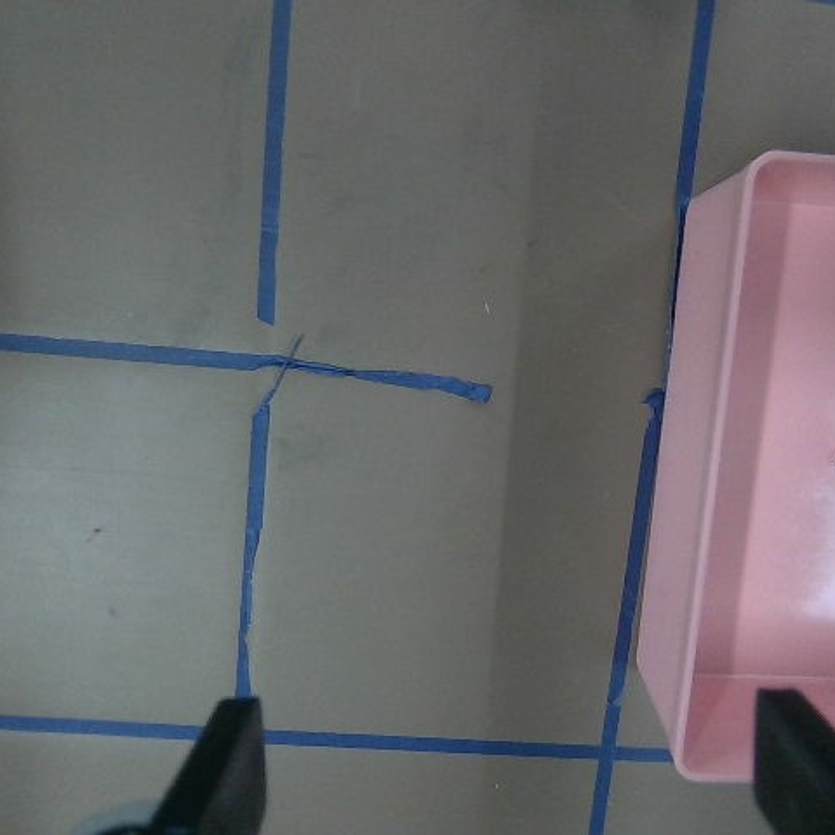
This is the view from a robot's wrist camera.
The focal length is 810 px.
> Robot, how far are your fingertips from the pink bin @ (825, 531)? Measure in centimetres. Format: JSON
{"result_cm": 41.6}
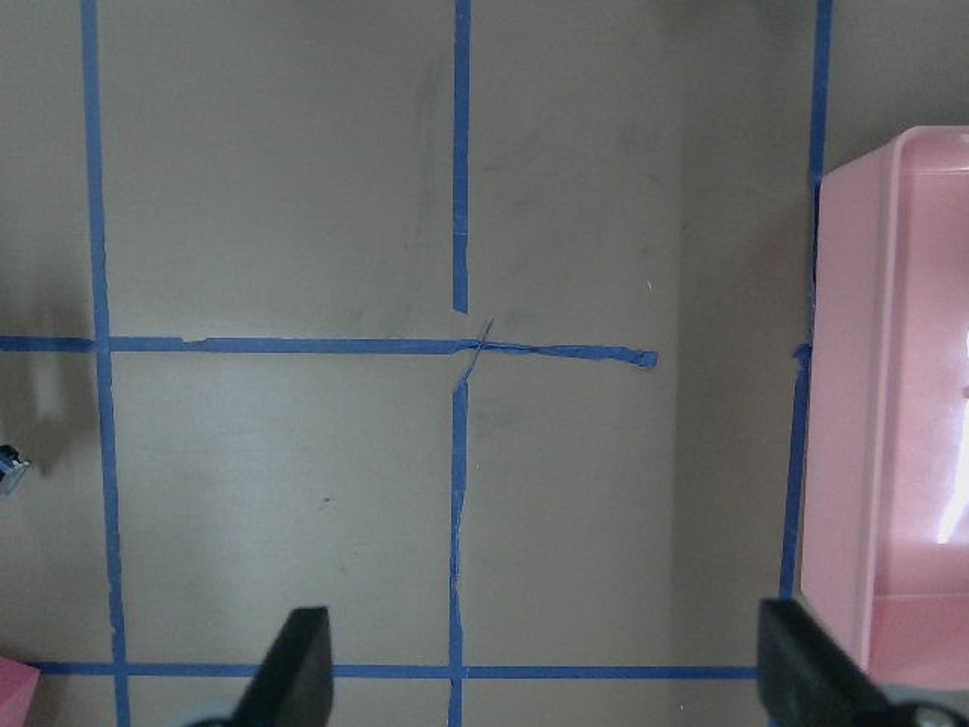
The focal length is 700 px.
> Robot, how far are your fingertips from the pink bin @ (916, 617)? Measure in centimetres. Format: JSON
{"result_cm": 44.2}
